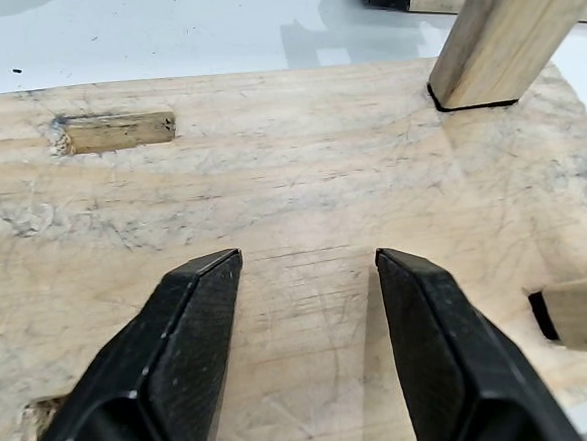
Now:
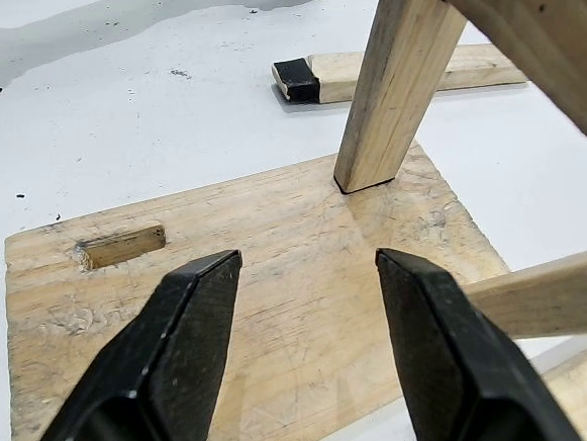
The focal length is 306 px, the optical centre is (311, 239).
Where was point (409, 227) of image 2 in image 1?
[538, 171]
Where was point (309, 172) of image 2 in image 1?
[392, 75]
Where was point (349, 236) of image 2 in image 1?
[443, 169]
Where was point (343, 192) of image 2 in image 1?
[439, 108]
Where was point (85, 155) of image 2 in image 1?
[97, 20]
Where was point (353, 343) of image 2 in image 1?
hidden
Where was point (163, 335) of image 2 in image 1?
on the gripper
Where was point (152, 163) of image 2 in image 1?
[177, 37]
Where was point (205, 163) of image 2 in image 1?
[247, 45]
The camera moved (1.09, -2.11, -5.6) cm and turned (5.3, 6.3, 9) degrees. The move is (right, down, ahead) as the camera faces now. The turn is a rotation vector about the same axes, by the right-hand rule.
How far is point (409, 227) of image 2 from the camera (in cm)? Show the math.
Match in image 1: (538, 171)
Lens distortion: small
Corrected for the turn = (538, 171) rotated by (-5.3, -6.3, -9) degrees = (476, 175)
Parallax in x = 476 - 409 = 67 px
Pixels from centre = 476 - 311 = 165 px
Depth = (focal length · move right - pixels from centre · move ahead) / parallax = (306 · 1.09 - 165 · (-5.6)) / 67 = (333.54 - (-924)) / 67 = 1257.54 / 67 = 18.8 cm
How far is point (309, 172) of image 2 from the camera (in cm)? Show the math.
Match in image 1: (392, 75)
Lens distortion: small
Corrected for the turn = (392, 75) rotated by (-5.3, -6.3, -9) degrees = (332, 105)
Parallax in y = 105 - 172 = -67 px
Pixels from centre = 105 - 239 = -134 px
Depth = (focal length · move down - pixels from centre · move ahead) / parallax = (306 · (-2.11) - (-134) · (-5.6)) / (-67) = (-645.66 - 750.4) / (-67) = -1396.06 / (-67) = 20.8 cm
